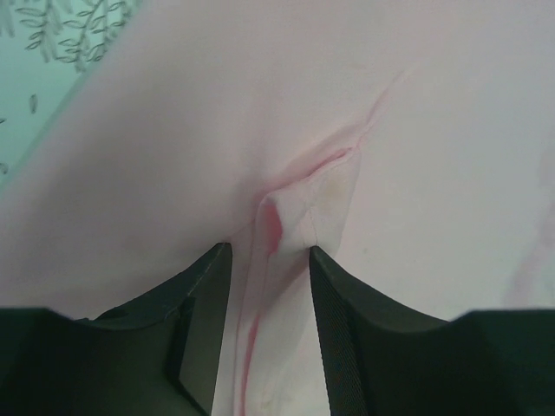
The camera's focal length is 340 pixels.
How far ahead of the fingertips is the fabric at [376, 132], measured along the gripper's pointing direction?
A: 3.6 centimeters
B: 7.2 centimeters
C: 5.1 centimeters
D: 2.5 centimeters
C
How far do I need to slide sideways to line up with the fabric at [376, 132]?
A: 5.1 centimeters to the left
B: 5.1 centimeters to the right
B
